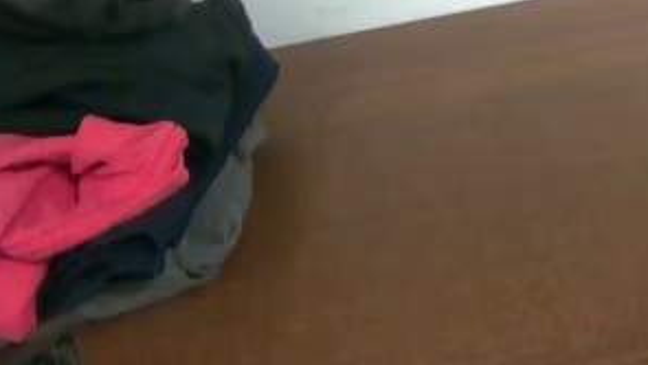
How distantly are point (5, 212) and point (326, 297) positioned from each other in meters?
0.148

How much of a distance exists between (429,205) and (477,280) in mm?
68

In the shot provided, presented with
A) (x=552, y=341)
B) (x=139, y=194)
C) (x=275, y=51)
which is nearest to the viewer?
(x=552, y=341)

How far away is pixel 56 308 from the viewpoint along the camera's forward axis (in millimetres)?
362

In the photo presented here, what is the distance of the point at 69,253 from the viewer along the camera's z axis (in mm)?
345

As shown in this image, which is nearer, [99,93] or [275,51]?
[99,93]

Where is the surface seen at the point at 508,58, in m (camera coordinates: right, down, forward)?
(0.139, -0.093, 0.521)

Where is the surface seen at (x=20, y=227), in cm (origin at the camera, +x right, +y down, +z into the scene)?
(-13.0, 1.8, 33.7)

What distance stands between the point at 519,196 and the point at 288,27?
1.018 feet

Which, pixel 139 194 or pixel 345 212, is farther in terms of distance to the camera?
pixel 345 212

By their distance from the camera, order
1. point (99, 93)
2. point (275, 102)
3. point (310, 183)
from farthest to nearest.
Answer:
point (275, 102) > point (310, 183) > point (99, 93)

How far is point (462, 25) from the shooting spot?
1.926 feet

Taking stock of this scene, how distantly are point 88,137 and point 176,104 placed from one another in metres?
0.061

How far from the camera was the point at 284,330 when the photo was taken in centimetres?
35.5

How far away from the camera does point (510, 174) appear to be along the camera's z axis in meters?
0.406

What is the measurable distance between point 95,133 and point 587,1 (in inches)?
16.36

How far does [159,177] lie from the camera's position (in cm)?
35.1

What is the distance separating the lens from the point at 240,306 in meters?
0.377

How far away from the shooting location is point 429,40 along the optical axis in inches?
22.73

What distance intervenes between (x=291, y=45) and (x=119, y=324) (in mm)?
317

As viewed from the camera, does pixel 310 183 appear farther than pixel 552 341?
Yes

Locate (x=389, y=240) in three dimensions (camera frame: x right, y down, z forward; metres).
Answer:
(0.036, 0.031, 0.387)

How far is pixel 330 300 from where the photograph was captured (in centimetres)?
36.4
